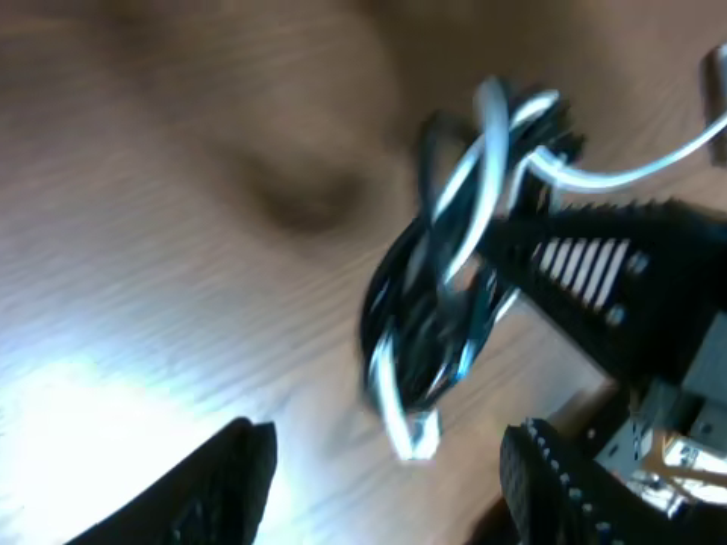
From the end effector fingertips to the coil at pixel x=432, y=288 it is 8.7 cm.
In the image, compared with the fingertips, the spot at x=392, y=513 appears lower.
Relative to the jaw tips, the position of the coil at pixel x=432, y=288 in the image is higher.
